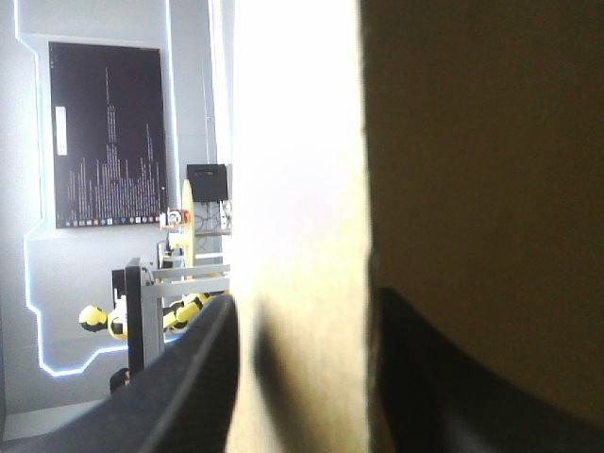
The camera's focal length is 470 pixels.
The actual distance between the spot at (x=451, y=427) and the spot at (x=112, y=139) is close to 4.14 meters.
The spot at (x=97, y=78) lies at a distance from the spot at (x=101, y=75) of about 0.04 meters.
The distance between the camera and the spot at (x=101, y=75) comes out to 3.84 meters.
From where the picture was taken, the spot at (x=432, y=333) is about 0.09 meters away.
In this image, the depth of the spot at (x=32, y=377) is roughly 3.73 meters.
